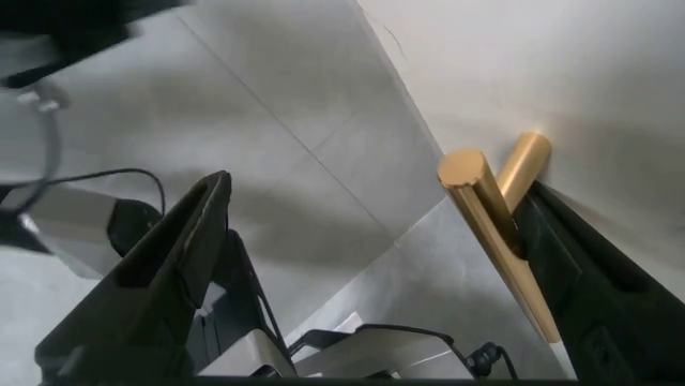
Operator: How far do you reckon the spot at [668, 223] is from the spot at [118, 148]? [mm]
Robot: about 803 mm
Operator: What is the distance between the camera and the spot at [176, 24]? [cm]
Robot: about 61.6 cm
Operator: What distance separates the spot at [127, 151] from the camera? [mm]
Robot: about 698 mm
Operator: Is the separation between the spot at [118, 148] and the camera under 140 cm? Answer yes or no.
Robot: yes
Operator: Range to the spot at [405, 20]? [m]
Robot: about 0.360 m
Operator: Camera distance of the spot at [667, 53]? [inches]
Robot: about 6.0 in
